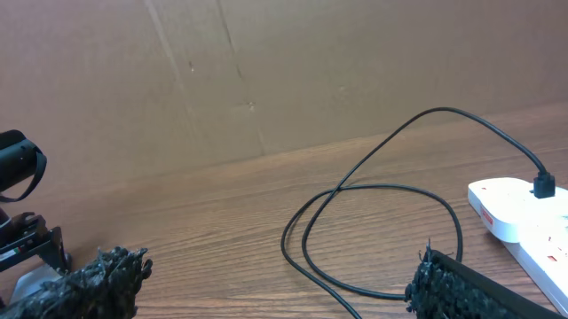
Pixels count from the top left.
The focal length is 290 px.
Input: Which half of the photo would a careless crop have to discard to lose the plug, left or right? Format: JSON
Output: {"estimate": "right"}
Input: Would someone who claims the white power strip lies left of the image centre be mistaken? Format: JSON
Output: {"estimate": "yes"}
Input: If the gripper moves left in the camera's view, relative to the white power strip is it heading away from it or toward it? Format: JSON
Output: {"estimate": "away from it"}
